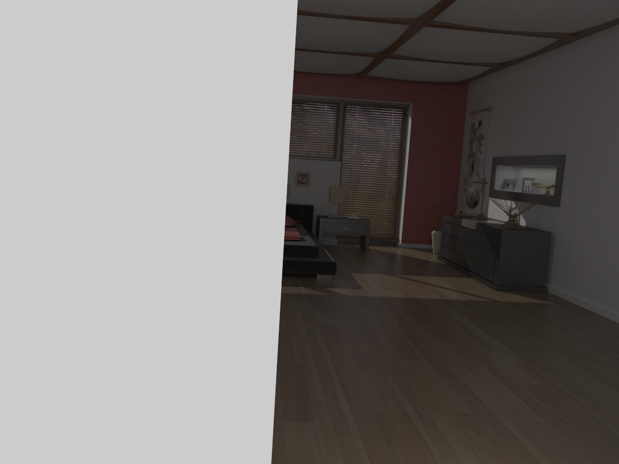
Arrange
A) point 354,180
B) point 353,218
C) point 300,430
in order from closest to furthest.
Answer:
point 300,430
point 353,218
point 354,180

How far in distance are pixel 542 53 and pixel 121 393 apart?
17.5 ft

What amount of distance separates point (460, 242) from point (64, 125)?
18.3 feet

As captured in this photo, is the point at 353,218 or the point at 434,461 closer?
the point at 434,461

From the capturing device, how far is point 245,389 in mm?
1357

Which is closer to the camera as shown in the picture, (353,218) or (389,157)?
(353,218)

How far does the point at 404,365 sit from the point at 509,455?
3.18 feet

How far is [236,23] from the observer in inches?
49.0

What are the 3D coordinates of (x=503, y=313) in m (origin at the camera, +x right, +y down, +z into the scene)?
(1.60, 0.67, 4.40)

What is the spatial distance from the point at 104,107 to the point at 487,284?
192 inches

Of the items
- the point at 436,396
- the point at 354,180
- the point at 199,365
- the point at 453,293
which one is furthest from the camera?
the point at 354,180

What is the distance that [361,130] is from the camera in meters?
7.87

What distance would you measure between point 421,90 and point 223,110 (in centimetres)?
691

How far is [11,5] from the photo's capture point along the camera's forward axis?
1194 millimetres

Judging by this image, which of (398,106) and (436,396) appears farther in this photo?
(398,106)

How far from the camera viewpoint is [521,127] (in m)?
6.11

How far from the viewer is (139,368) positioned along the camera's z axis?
1.32 metres

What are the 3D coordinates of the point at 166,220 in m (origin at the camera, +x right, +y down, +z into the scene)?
(-0.34, -0.03, 1.28)

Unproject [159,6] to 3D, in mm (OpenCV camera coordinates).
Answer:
(-343, -515, 1223)

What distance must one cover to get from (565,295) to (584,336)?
1253 millimetres

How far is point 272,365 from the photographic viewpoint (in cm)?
136

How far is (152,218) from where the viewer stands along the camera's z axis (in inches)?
50.5

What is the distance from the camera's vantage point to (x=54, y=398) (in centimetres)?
131
